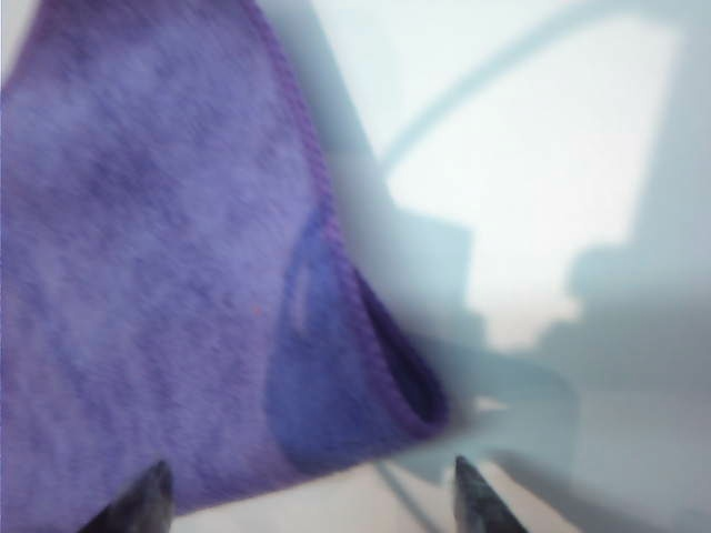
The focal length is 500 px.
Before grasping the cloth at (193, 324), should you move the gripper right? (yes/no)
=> No.
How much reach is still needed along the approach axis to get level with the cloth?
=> 54 mm.
